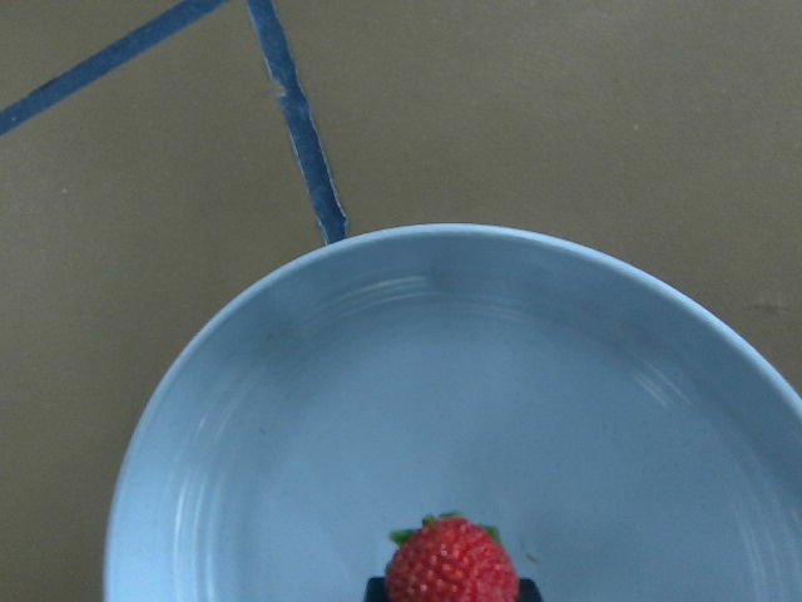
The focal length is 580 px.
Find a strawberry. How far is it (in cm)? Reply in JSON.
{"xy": [449, 561], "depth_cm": 12.7}
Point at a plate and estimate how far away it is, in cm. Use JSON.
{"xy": [499, 375], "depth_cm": 16.3}
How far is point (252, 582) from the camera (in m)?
0.181
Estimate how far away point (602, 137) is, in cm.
16.5
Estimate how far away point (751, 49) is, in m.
0.156
